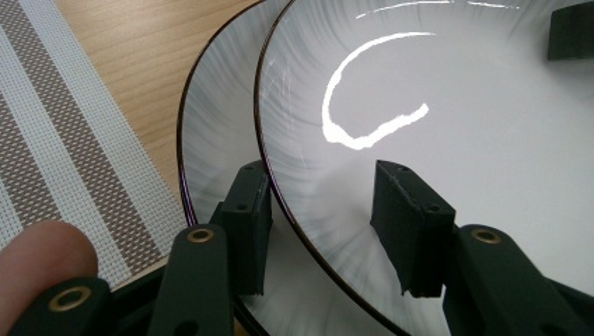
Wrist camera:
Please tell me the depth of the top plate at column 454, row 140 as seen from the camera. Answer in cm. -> I'd estimate 14.2 cm.
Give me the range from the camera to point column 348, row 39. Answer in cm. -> Around 15.5 cm.
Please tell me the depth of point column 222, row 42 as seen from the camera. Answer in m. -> I'd estimate 0.107 m.
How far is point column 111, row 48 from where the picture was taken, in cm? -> 15.4 cm from the camera.
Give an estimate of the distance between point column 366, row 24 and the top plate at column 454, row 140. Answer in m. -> ~0.076 m
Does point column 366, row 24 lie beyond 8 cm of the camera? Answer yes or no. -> yes
